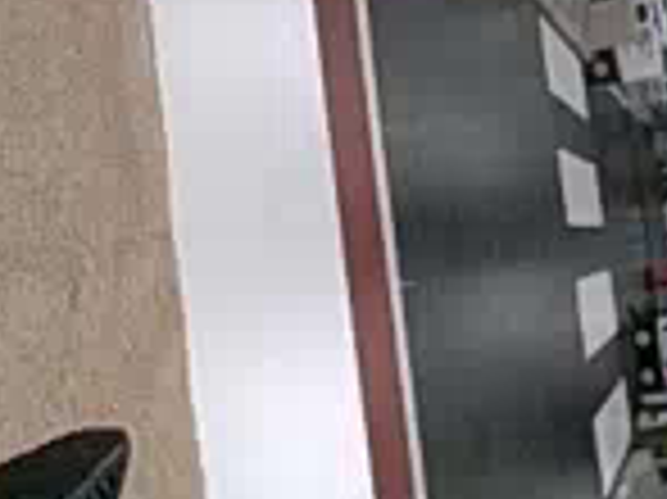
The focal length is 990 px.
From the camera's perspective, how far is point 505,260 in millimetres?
4888

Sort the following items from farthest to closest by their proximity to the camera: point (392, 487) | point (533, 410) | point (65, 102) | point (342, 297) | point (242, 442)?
1. point (533, 410)
2. point (392, 487)
3. point (342, 297)
4. point (242, 442)
5. point (65, 102)

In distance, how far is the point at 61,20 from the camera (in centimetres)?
40.0

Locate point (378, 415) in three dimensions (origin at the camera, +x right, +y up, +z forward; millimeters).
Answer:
(151, -506, 3090)

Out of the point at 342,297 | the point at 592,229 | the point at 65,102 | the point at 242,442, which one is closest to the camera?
the point at 65,102

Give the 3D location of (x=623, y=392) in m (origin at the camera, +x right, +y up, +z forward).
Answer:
(2.470, -1.225, 8.189)

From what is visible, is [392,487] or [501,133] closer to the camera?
[392,487]

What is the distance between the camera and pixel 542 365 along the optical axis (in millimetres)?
5404

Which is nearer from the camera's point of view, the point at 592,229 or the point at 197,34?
the point at 197,34

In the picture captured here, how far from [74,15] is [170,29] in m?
0.124

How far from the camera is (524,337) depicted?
5.018 metres

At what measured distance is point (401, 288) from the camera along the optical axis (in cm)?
339.6

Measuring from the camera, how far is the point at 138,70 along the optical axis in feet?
1.453

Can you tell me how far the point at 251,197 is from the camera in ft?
1.921

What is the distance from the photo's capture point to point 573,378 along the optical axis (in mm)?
6236

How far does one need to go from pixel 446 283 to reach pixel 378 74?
2.989ft

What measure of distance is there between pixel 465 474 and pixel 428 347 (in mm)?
582

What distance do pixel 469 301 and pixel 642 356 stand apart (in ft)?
19.639

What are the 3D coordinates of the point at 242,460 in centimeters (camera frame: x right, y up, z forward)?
(-4.5, -11.0, 54.2)

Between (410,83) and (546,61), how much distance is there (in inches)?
133.49

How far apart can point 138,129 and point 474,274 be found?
12.895 feet

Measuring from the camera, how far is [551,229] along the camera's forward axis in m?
6.156

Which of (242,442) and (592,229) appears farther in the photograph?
(592,229)
